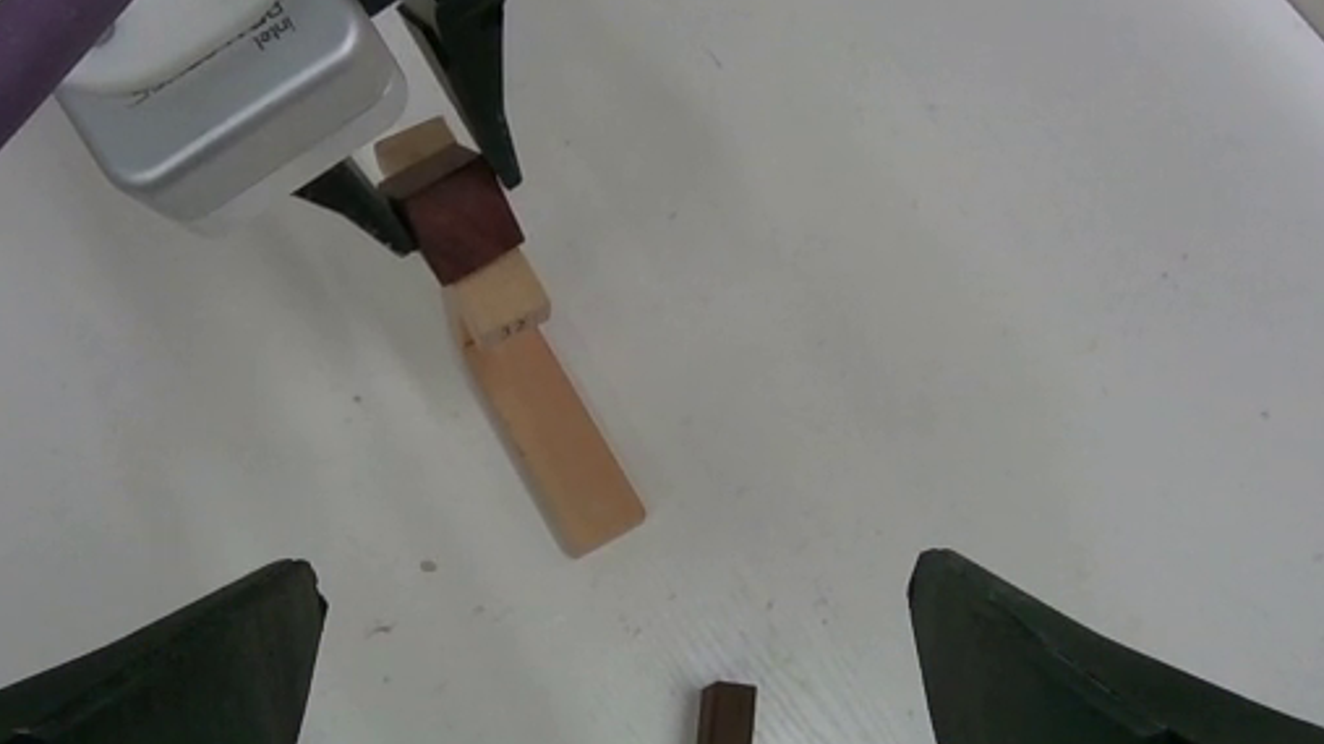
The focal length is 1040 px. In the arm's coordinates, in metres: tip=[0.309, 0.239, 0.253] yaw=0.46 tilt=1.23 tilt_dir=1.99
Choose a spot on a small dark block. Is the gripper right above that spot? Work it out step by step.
Small dark block: at (729, 700)
Where the gripper would land: (557, 727)
Offset right in the image ≈ 0.056 m
Offset up in the image ≈ 0.007 m
Image right, in the arm's axes = (cos(yaw), sin(yaw)) = (cos(0.46), sin(0.46)) = (0.896, 0.444)
Image up, in the arm's axes = (-sin(yaw), cos(yaw)) = (-0.444, 0.896)
Move = offset right × image right + offset up × image up = 0.056 × (0.896, 0.444) + 0.007 × (-0.444, 0.896) = (0.047, 0.031) m
Target = tip + move = (0.309, 0.239) + (0.047, 0.031) = (0.356, 0.270) m
Distance to move = √(0.047² + 0.031²) = 0.056 m
Lined up (within 0.02 m)? 0.056 ≥ 0.02, so no
